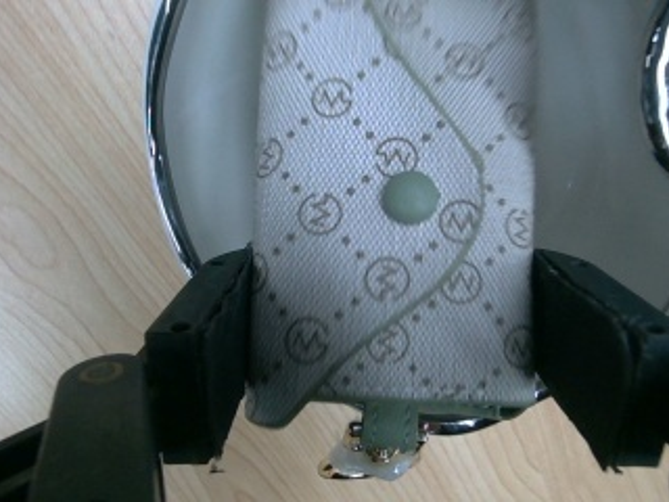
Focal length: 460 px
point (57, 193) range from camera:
0.155 meters.
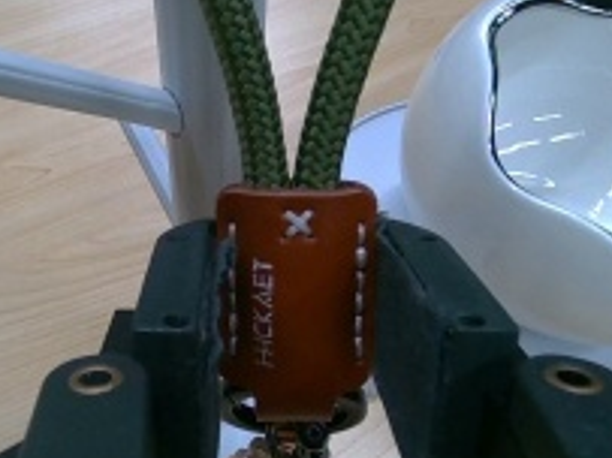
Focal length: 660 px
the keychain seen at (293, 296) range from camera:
0.092 meters.
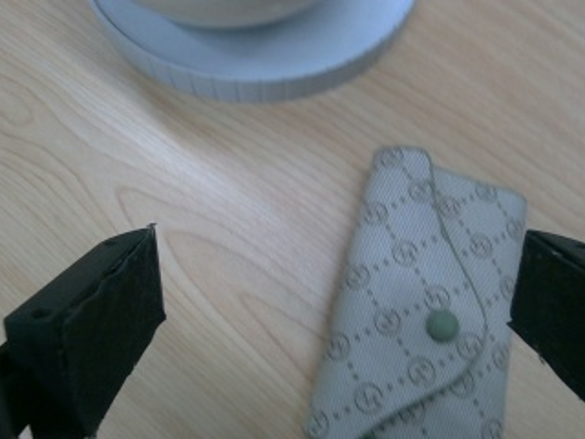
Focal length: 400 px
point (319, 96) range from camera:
0.183 meters.
